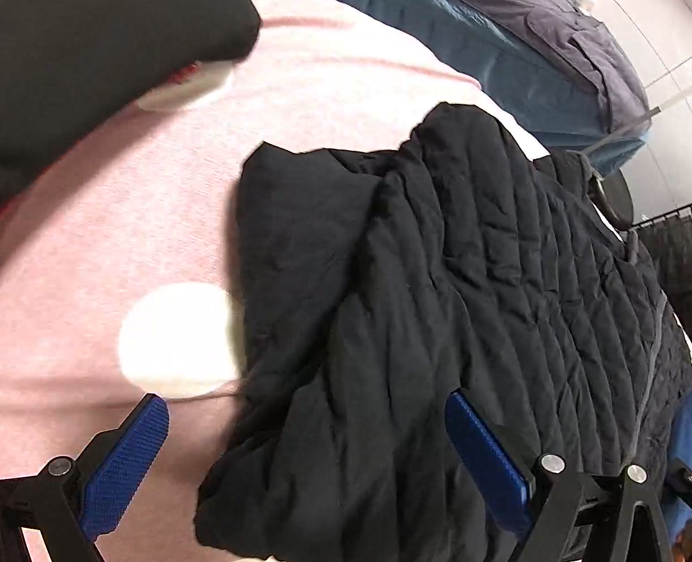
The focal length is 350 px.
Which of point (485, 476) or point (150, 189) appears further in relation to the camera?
point (150, 189)

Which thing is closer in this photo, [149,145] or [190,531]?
[190,531]

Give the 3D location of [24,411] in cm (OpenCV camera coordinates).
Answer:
(-16.8, 6.9, 11.2)

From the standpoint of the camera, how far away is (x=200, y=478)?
14.4 centimetres

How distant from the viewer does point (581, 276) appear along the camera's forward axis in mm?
214

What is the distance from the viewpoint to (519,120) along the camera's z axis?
75.2 centimetres

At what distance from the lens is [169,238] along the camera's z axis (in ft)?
0.553

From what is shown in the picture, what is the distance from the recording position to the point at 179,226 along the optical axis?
172 mm

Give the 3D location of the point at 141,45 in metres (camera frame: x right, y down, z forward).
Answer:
(-0.111, -0.138, 0.137)

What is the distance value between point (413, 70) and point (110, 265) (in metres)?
0.298

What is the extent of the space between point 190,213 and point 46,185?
102 mm

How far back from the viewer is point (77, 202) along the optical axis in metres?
0.152

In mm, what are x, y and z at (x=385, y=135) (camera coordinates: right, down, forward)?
(32, -109, 242)

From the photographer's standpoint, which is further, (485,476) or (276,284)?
(276,284)

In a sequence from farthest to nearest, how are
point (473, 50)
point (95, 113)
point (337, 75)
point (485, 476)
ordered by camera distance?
point (473, 50) → point (337, 75) → point (95, 113) → point (485, 476)

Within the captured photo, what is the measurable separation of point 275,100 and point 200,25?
77 millimetres

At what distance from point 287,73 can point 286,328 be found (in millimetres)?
194

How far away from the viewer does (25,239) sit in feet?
0.441

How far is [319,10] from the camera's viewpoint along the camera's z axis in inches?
10.16

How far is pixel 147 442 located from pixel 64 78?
0.181 m

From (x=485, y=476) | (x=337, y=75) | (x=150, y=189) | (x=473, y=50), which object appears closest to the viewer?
(x=485, y=476)

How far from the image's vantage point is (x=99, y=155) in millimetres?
163
